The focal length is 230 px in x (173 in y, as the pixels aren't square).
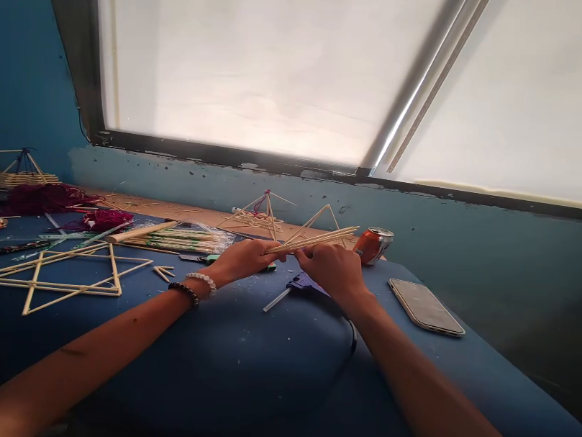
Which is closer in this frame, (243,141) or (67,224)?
(67,224)

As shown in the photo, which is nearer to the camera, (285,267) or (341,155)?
(285,267)

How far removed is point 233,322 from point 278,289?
11.9cm

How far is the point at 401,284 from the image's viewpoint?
53.3cm

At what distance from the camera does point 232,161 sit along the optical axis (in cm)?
76.9

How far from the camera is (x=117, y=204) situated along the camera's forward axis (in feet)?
2.123

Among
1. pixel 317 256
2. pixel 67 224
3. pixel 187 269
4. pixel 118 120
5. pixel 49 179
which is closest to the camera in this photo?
pixel 317 256

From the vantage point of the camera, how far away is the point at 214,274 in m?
0.309

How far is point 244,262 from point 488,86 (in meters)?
0.872

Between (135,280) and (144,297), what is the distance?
5.4 cm

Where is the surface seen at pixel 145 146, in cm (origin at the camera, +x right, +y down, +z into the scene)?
(-51.0, -34.3, 72.4)

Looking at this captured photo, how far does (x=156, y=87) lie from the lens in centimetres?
64.9

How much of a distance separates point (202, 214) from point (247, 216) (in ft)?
0.734

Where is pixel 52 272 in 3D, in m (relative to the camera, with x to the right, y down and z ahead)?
(-0.385, 0.118, 0.295)

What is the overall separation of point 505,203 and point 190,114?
1077 mm

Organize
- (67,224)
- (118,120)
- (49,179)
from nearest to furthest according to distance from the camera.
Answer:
(67,224) < (49,179) < (118,120)

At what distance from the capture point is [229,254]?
34.2 cm

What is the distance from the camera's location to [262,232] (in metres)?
0.684

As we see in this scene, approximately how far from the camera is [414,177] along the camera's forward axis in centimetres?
83.7

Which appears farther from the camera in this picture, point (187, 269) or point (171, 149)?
point (171, 149)

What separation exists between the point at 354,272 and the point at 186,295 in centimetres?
24.0

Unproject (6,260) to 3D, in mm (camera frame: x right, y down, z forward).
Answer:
(-475, 95, 287)

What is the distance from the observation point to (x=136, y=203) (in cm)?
69.2
